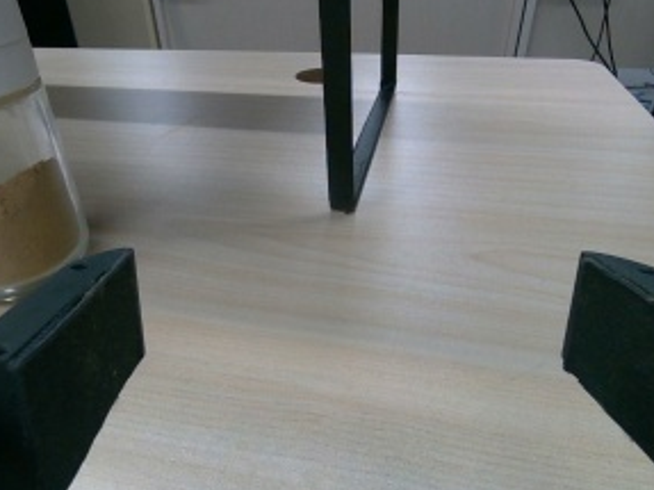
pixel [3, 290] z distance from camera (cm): 16
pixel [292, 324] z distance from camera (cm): 17
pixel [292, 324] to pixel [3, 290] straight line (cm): 10
